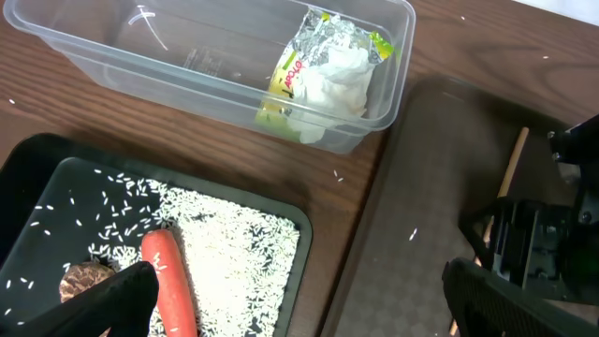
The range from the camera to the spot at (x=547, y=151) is 0.346 m.
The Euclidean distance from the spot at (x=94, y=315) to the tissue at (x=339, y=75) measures 0.248 m.
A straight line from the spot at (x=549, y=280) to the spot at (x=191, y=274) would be 0.284 m long.
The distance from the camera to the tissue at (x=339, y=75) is 0.271 m.
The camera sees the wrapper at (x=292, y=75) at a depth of 0.292 m.
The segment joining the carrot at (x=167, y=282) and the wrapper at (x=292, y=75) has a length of 0.215 m.
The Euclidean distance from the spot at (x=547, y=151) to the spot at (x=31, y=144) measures 0.527 m.
